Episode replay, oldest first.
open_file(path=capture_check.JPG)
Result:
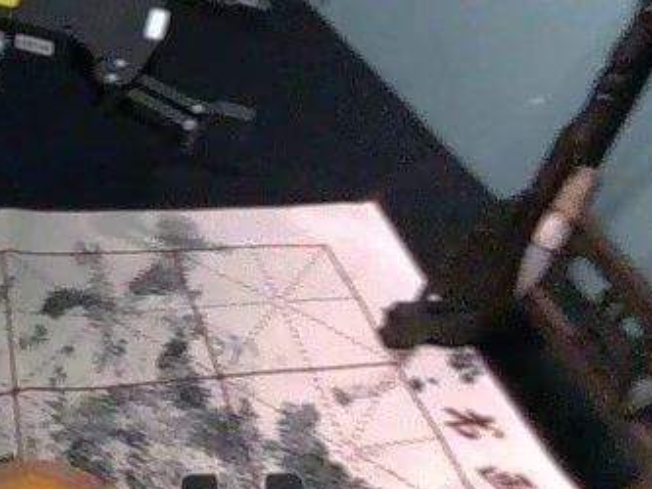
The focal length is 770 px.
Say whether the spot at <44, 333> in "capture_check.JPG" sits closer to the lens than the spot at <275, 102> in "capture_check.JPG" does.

Yes.

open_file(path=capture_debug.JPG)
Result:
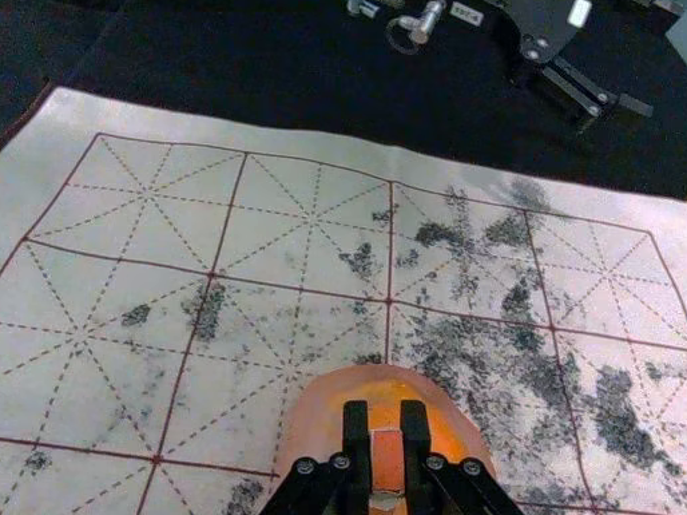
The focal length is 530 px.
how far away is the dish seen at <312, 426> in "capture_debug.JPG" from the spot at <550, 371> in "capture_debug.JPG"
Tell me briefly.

Around 5.4 in.

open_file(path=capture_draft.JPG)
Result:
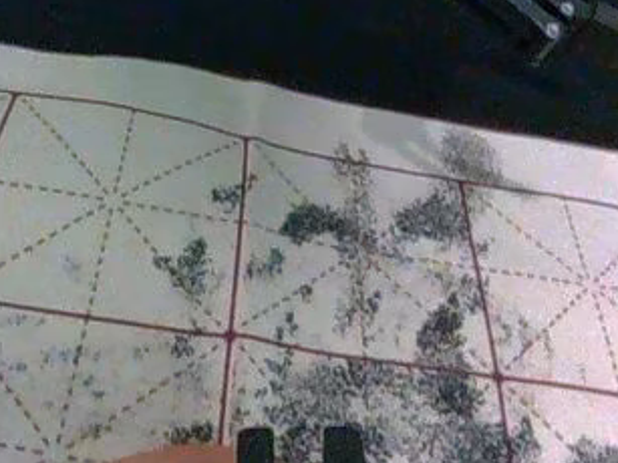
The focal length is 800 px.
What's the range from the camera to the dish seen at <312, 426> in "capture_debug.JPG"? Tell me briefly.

Approximately 9.3 in.

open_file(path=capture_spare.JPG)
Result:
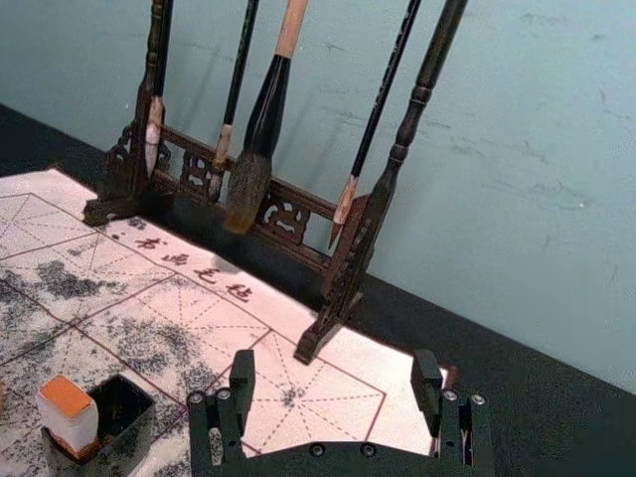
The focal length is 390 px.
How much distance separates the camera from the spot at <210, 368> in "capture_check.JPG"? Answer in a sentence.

I'd estimate 15.0 in.

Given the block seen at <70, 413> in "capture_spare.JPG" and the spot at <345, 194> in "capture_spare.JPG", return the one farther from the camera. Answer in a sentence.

The spot at <345, 194> in "capture_spare.JPG" is deeper.

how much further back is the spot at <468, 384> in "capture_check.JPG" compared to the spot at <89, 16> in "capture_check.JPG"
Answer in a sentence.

It's 2.6 in farther away.

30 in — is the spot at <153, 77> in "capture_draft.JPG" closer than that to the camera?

Yes.

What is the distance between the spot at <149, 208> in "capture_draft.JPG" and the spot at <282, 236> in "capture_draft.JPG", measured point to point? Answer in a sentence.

It's about 2.1 in.

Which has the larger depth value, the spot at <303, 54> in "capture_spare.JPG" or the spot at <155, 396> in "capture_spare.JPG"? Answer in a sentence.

The spot at <303, 54> in "capture_spare.JPG" is more distant.

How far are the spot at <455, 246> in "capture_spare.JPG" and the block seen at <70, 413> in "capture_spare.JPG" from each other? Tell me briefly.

Approximately 14.2 in.

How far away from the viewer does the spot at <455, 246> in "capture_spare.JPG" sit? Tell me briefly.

Roughly 16.1 in from the viewpoint.

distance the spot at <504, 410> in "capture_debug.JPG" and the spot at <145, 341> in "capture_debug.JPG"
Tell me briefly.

Around 7.2 in, point to point.

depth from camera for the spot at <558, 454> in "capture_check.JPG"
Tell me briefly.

Maybe 15.7 in.

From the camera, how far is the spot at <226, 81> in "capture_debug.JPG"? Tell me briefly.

Maybe 15.9 in.

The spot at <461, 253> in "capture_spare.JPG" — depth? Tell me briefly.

Roughly 16.1 in.

